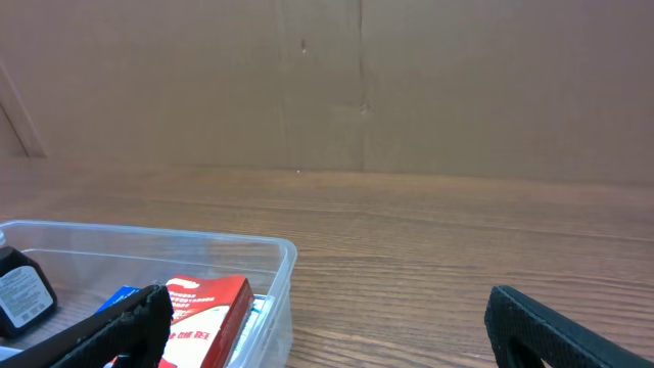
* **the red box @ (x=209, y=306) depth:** 24.9 cm
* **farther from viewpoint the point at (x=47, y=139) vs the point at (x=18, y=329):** the point at (x=47, y=139)
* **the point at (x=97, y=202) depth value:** 59.6 cm
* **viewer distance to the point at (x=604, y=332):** 29.4 cm
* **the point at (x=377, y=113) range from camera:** 59.7 cm
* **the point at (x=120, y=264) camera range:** 33.9 cm
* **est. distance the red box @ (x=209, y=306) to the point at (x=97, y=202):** 47.8 cm
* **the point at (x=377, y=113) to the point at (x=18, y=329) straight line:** 54.9 cm
